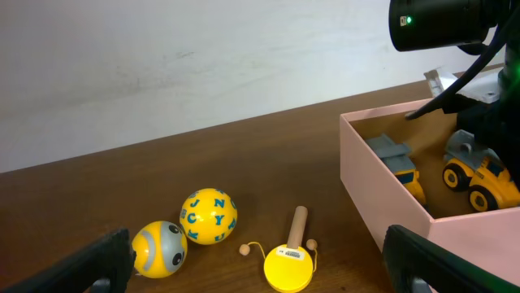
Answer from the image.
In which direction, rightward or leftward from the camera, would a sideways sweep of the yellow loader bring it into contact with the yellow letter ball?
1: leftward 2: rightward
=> 1
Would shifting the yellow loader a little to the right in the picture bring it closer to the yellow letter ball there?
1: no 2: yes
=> 1
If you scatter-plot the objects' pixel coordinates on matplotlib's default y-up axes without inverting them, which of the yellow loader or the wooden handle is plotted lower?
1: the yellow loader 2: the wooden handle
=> 1
